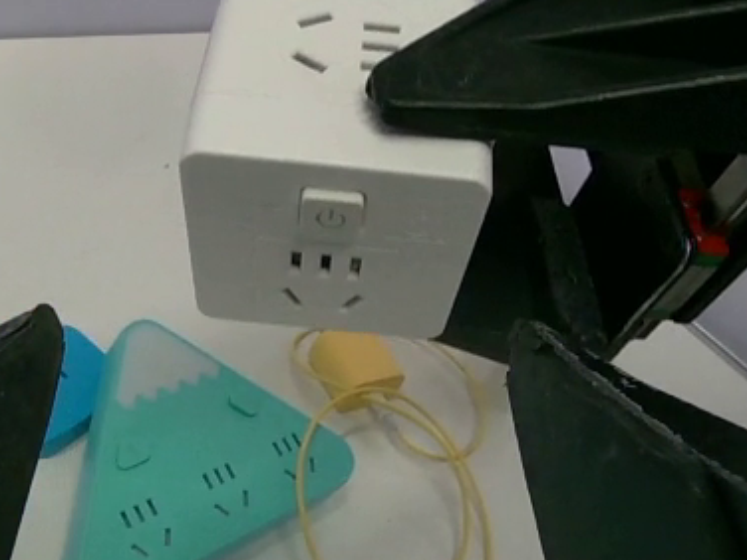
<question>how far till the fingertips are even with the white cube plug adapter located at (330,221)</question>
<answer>I'd say 1.8 centimetres.</answer>
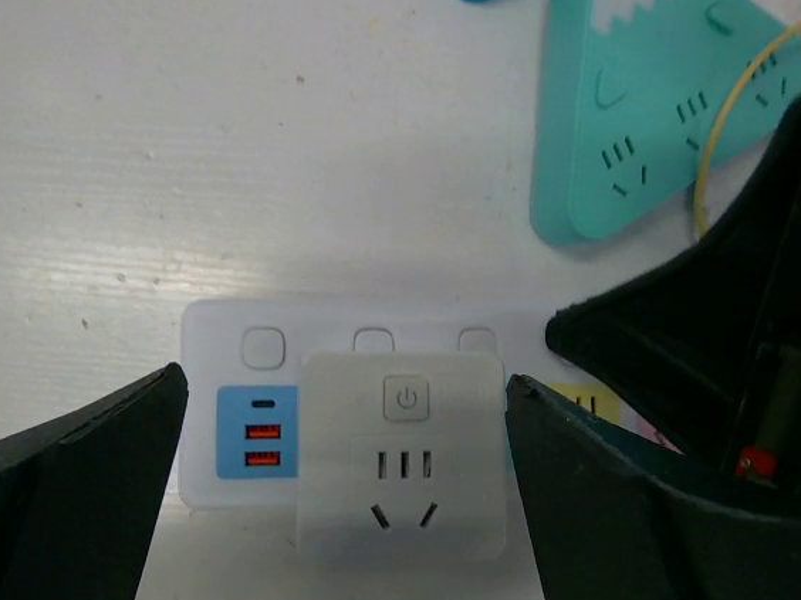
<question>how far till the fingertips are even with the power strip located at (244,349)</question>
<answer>I'd say 4.1 centimetres.</answer>
